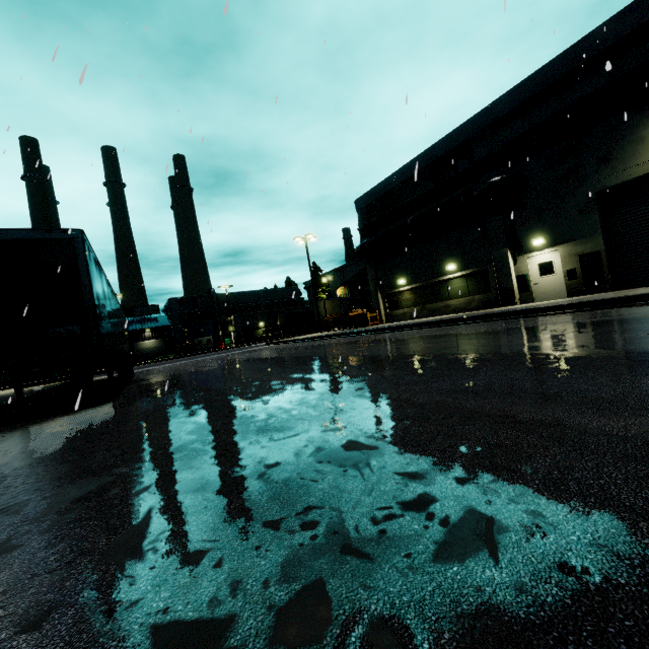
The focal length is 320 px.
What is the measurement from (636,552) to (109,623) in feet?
5.85

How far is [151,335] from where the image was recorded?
6041 cm

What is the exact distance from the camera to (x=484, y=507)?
140 cm

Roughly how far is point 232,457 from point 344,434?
2.94 feet

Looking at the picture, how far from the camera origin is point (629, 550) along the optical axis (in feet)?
3.48

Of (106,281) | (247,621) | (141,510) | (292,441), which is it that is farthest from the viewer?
(106,281)

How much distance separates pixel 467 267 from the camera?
2017 cm

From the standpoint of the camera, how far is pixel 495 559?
112 centimetres

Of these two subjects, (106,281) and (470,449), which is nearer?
(470,449)

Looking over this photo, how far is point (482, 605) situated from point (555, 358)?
13.1ft

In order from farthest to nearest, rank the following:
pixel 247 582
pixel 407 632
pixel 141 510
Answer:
pixel 141 510
pixel 247 582
pixel 407 632

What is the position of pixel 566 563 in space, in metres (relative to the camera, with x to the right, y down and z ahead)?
(0.78, 0.77, 1.05)

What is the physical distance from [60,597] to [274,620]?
951 millimetres

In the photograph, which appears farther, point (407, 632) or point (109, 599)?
point (109, 599)

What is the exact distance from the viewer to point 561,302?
1208 cm

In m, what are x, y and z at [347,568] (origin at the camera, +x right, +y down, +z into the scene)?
(0.08, 0.89, 1.19)

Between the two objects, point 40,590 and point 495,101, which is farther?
point 495,101

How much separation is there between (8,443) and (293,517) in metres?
5.46

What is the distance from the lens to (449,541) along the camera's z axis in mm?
1239

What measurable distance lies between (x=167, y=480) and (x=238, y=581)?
1.36 metres

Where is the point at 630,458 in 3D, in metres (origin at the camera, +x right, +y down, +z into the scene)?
(1.49, 0.65, 1.58)

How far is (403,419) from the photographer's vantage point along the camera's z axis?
2.75 metres

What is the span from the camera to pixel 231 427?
3453 millimetres
